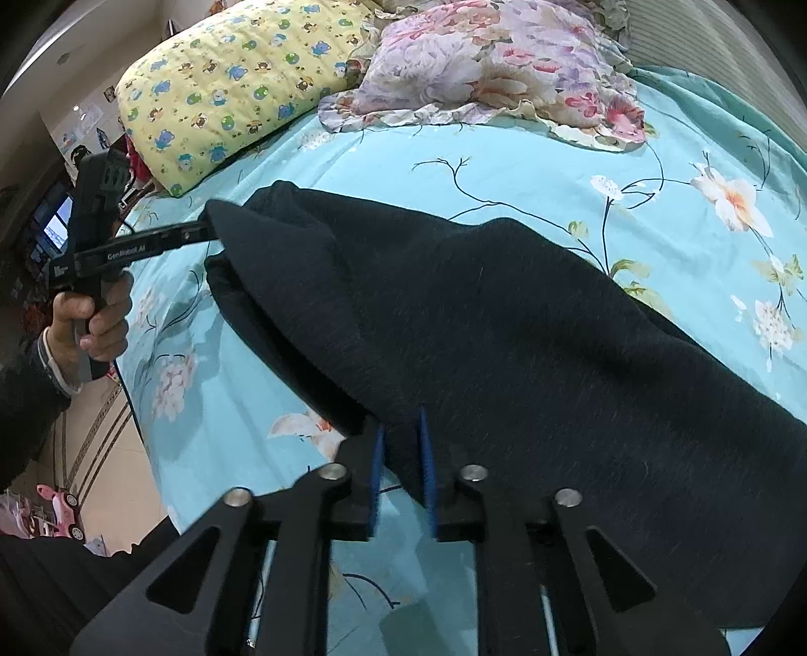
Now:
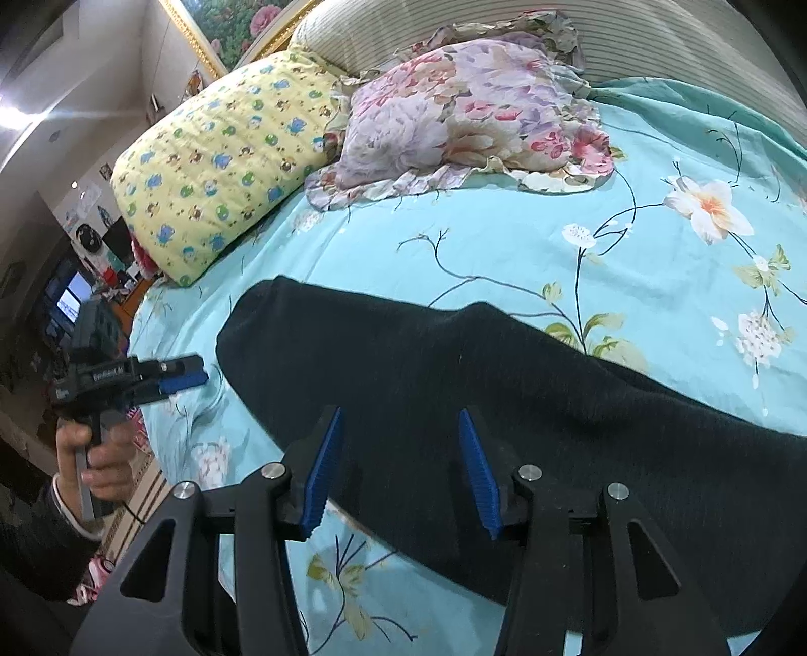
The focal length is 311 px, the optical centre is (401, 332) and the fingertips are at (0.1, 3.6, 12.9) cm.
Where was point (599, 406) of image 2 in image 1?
[632, 345]
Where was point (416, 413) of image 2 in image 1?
[424, 326]
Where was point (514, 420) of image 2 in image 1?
[537, 347]
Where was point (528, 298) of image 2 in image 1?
[553, 230]
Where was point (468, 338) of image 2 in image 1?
[490, 254]
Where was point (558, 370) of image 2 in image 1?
[590, 300]
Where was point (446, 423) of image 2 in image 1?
[459, 341]
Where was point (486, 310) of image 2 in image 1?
[514, 226]
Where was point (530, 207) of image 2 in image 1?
[558, 153]
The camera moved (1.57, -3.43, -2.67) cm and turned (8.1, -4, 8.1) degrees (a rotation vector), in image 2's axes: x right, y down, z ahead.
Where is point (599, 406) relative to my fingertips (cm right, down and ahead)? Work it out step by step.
In image 1: (632, 345)
Lens distortion: too large to triangulate
Depth ~ 14.6 cm
Right of the camera ~ 11.2 cm
Down from the camera ~ 4.2 cm
Offset = (right, down, depth) - fingertips = (11.2, 4.2, 14.6) - (0.1, 3.6, 12.9) = (11.1, 0.6, 1.7) cm
Would the fingertips close on that exact spot? no
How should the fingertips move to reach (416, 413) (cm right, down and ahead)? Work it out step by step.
In image 1: (424, 326)
Lens distortion: small
Corrected for the turn = (424, 326) rotated by (-8.1, 4, -8.1) degrees = (448, 365)
Parallax in y = 365 - 413 = -48 px
Pixels from centre = 365 - 332 = 33 px
Depth = (focal length * move down - pixels from centre * move ahead) / parallax = (311 * (-3.43) - 33 * (-2.67)) / (-48) = (-1066.73 - (-88.11)) / (-48) = -978.62 / (-48) = 20.4 cm
Right of the camera = (x - centre x) * depth / focal length = (416 - 401) * 20.4 / 311 = 1.0 cm
Down from the camera = (y - centre y) * depth / focal length = (413 - 332) * 20.4 / 311 = 5.3 cm
Offset = (right, down, depth) - fingertips = (1.0, 5.3, 20.4) - (0.1, 3.6, 12.9) = (0.9, 1.7, 7.5) cm
Would the fingertips close on that exact spot? no
